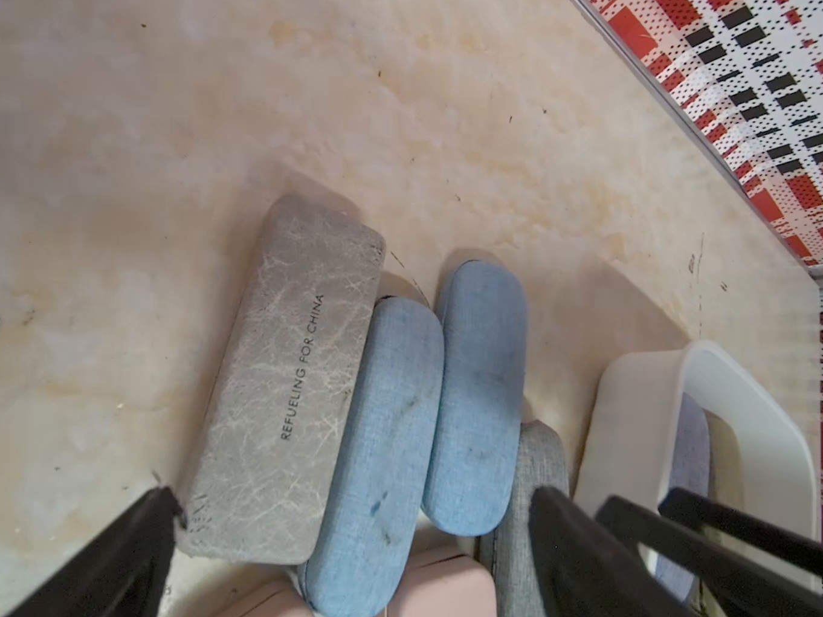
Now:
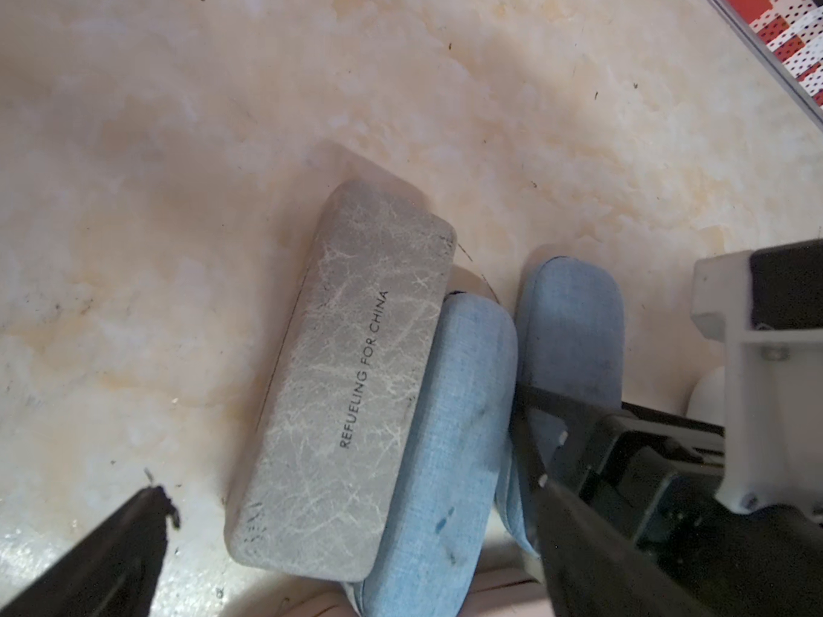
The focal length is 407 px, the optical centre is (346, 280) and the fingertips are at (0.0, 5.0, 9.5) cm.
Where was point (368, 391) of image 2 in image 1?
[306, 387]
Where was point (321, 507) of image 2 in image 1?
[264, 496]
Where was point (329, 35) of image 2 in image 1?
[267, 62]
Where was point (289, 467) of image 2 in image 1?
[232, 460]
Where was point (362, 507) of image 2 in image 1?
[303, 494]
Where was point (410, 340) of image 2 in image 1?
[345, 339]
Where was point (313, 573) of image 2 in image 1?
[258, 558]
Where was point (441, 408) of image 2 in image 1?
[373, 401]
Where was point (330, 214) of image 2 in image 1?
[268, 225]
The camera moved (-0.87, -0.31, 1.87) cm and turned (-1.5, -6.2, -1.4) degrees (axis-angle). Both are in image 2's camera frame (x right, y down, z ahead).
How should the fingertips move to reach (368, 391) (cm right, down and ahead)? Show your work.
Match in image 1: (306, 387)
Lens distortion: small
With the camera's turn undone = (306, 387) rotated by (1.5, 6.2, 1.4) degrees = (348, 375)
Shift in x = 348 − 368 = -20 px
Pixels from centre = 348 − 346 = 2 px
Depth = (focal length × move right − pixels from centre × move ahead) / shift = (407 × (-0.87) − 2 × 1.87) / (-20) = (-354.09 − 3.74) / (-20) = -357.83 / (-20) = 17.9 cm
Right of the camera ≈ 1.0 cm
Down from the camera ≈ 4.6 cm
From the fingertips = (right, down, depth) − fingertips = (1.0, 4.6, 17.9) − (0.0, 5.0, 9.5) = (1.0, -0.4, 8.4) cm
Between the fingers? no
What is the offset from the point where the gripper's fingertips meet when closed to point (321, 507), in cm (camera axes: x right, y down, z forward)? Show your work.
Match in image 1: (264, 496)
Lens distortion: small
With the camera's turn undone = (264, 496) rotated by (1.5, 6.2, 1.4) degrees = (305, 478)
Shift in y = 478 − 507 = -29 px
Pixels from centre = 478 − 280 = 198 px
Depth = (focal length × move down − pixels from centre × move ahead) / shift = (407 × (-0.31) − 198 × 1.87) / (-29) = (-126.17 − 370.26) / (-29) = -496.43 / (-29) = 17.1 cm
Right of the camera ≈ -1.1 cm
Down from the camera ≈ 8.9 cm
From the fingertips = (right, down, depth) − fingertips = (-1.1, 8.9, 17.1) − (0.0, 5.0, 9.5) = (-1.1, 3.9, 7.6) cm
Between the fingers? no
